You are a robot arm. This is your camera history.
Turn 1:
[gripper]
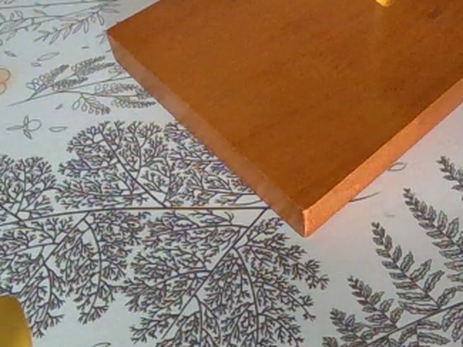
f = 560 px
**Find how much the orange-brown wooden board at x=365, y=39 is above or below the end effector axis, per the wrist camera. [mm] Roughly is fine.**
2 millimetres up.

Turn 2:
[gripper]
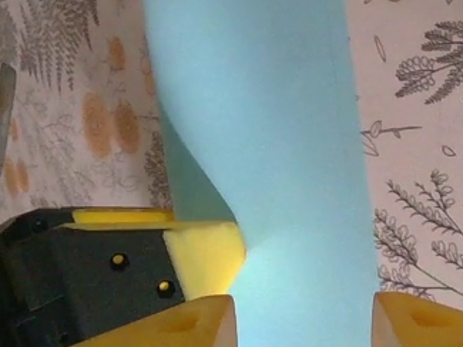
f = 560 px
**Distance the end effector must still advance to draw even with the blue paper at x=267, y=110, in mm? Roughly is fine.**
~119 millimetres.

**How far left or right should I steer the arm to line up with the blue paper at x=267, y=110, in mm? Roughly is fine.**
12 millimetres to the left.

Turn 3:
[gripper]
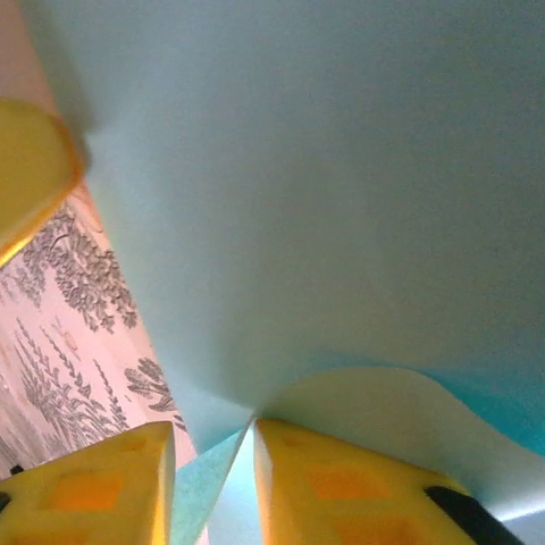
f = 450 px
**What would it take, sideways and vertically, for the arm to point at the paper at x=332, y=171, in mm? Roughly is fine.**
14 millimetres to the right, 60 millimetres up.

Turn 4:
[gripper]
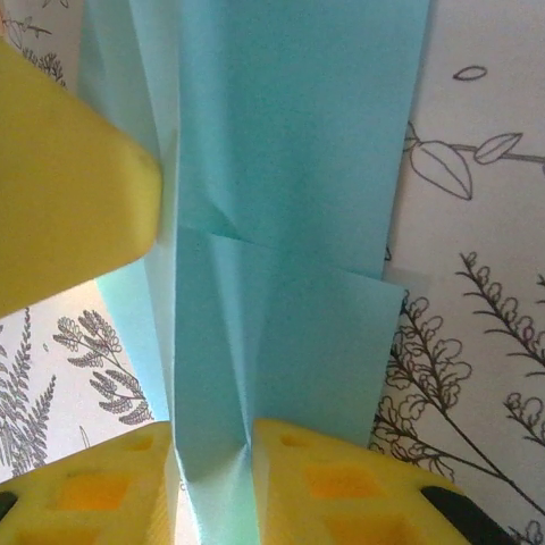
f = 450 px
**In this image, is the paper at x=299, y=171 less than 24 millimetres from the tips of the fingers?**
No.

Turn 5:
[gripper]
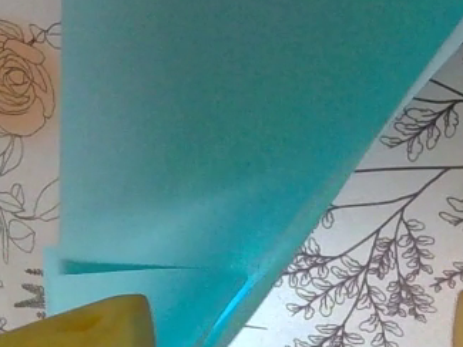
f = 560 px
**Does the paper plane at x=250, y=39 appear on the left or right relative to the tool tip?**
Left.

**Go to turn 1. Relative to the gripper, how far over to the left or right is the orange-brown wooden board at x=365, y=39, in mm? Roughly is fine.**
27 millimetres to the right.

